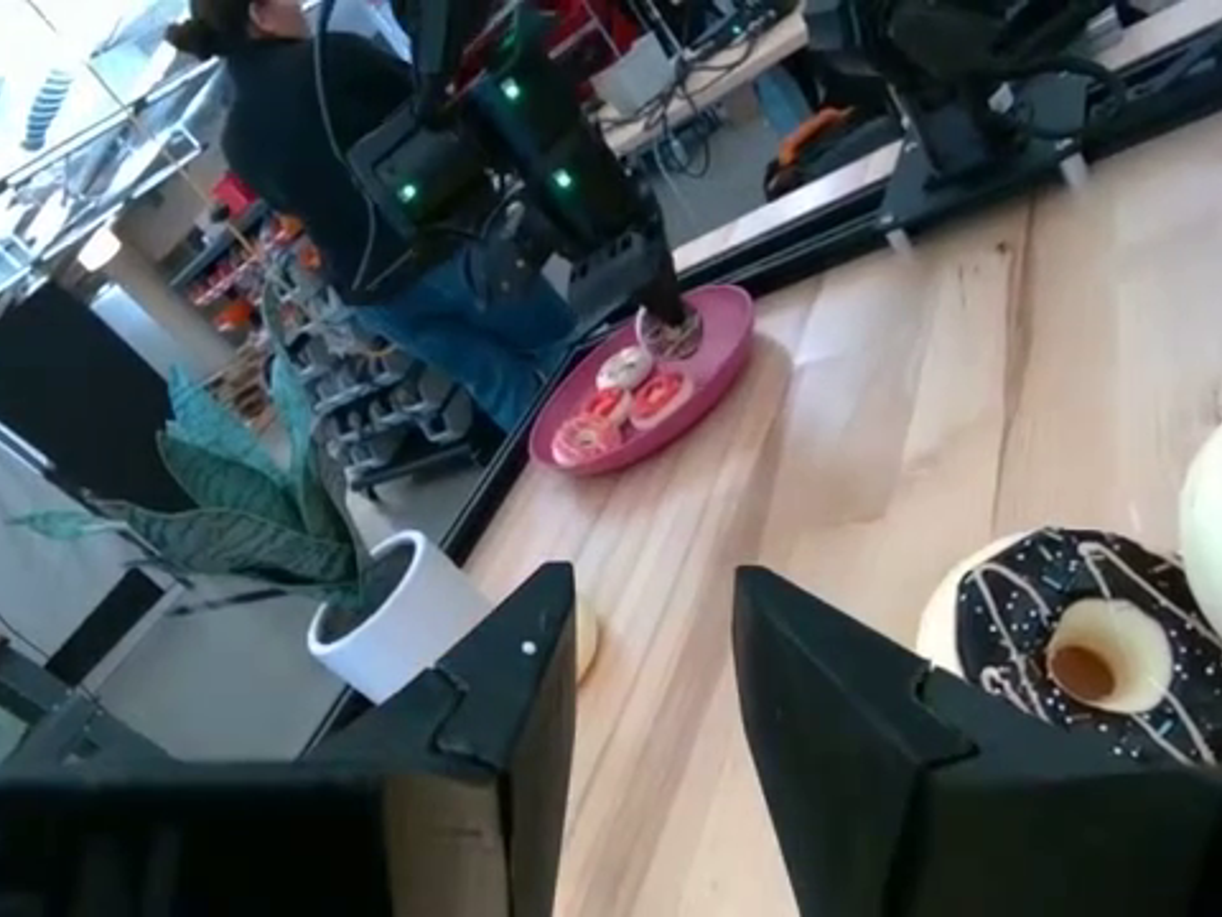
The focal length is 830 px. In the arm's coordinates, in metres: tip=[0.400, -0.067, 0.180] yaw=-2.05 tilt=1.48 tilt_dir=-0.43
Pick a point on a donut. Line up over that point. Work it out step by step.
Donut: pixel (1065, 622)
Going straight down, the gripper lands: below the picture
Gap right in the picture: about 0.063 m
Gap up in the picture: about 0.090 m
Picture right, in the arm's axes = (cos(yaw), sin(yaw)) = (cos(-2.05), sin(-2.05)) = (-0.461, -0.887)
Picture up, in the arm's axes = (-sin(yaw), cos(yaw)) = (0.887, -0.461)
Move = gap right * picture right + gap up * picture up = 0.063 * (-0.461, -0.887) + 0.090 * (0.887, -0.461) = (0.051, -0.097) m
Target = tip + move = (0.400, -0.067) + (0.051, -0.097) = (0.451, -0.164) m
Distance to move = sqrt(0.051^2 + (-0.097)^2) = 0.110 m
Lined up already (within 0.02 m)? 0.110 >= 0.02, so no
